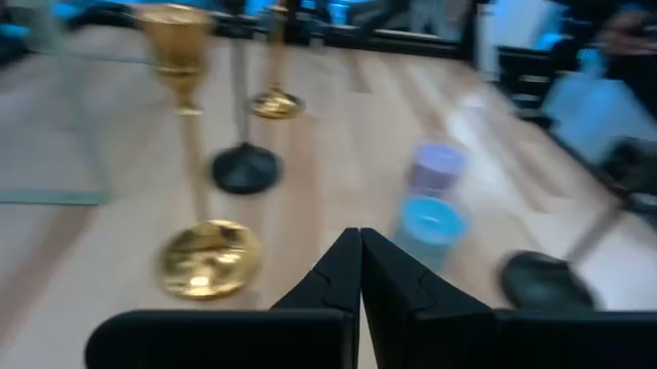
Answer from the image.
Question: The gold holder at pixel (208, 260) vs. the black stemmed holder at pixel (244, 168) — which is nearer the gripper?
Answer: the gold holder

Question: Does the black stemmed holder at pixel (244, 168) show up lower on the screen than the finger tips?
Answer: no

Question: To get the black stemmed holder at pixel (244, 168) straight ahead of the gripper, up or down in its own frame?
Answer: down

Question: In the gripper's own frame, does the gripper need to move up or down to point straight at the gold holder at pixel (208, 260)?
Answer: down

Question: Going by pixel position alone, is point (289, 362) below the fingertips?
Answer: yes

